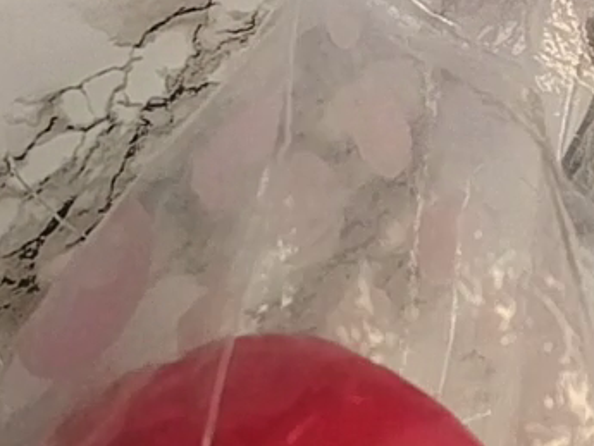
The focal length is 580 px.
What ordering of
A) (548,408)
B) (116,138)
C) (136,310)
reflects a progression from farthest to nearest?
(548,408)
(116,138)
(136,310)

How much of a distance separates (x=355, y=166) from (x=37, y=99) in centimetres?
9.7

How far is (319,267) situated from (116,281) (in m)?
0.06

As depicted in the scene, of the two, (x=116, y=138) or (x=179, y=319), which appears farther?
(x=116, y=138)

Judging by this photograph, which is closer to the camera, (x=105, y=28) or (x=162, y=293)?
(x=162, y=293)

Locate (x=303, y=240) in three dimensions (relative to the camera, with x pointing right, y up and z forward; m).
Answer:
(0.002, -0.005, 0.159)

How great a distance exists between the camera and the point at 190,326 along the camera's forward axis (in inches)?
5.19

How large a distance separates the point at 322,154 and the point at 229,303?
6.1 centimetres

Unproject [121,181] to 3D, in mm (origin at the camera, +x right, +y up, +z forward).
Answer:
(-46, 11, 149)

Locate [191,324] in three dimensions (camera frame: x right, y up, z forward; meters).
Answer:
(-0.024, -0.024, 0.132)

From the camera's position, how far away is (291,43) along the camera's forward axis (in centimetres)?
19.6

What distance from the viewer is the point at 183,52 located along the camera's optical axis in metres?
0.17

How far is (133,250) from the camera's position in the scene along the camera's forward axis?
13.9 centimetres

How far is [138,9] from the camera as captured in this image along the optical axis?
171mm

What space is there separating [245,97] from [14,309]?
0.09 metres

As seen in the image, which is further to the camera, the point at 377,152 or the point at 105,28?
the point at 377,152

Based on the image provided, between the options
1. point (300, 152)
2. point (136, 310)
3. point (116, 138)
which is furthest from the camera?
point (300, 152)

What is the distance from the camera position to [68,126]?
14.6 cm

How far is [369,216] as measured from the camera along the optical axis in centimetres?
17.7

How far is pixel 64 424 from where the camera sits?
111 millimetres

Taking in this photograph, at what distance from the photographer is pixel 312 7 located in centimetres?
20.7

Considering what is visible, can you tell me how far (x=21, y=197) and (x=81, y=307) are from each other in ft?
0.11
